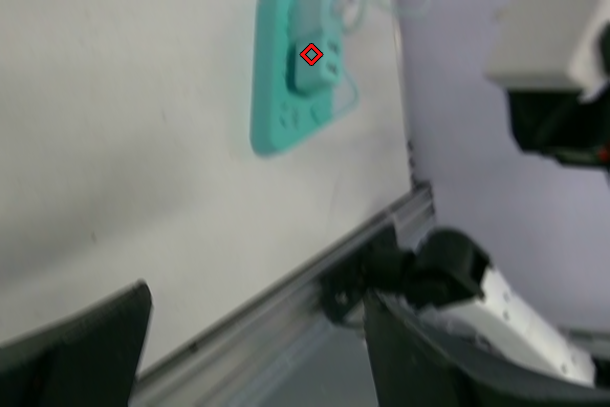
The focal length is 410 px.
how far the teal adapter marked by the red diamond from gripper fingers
~10.8 inches
